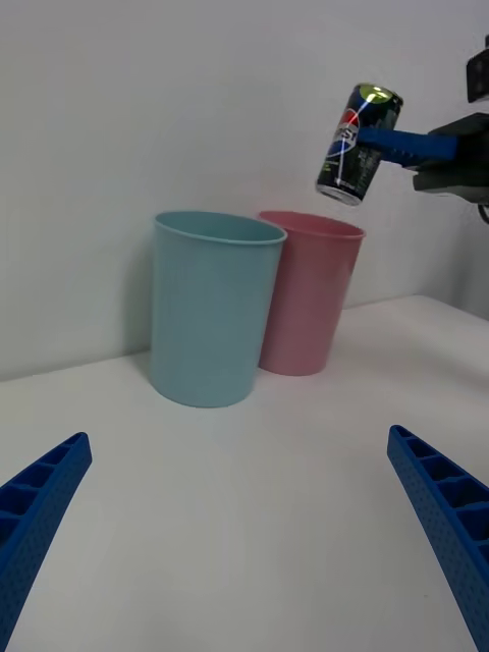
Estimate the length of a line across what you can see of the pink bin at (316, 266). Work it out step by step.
True span: about 25.4 cm
Edge pixels: (311, 215), (311, 373)
Span in the image = 373 - 215 = 158 px
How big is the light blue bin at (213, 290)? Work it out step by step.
True span: about 26.5 cm
Edge pixels: (209, 406), (221, 214)
Span in the image = sqrt((221 - 209)^2 + (406 - 214)^2) = 192 px
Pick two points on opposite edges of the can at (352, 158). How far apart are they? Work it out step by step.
True span: about 11.6 cm
Edge pixels: (336, 198), (381, 87)
Span in the image = sqrt((381 - 336)^2 + (198 - 87)^2) = 120 px
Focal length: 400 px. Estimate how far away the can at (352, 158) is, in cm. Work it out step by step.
Distance = focal length * true span / span in the image = 400 * 11.6 / 120 = 38.7 cm
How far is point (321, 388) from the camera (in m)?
0.562
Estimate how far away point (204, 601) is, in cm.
27.8
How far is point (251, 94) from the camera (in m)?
0.561
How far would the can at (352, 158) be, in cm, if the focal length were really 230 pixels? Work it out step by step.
Distance = focal length * true span / span in the image = 230 * 11.6 / 120 = 22.2 cm
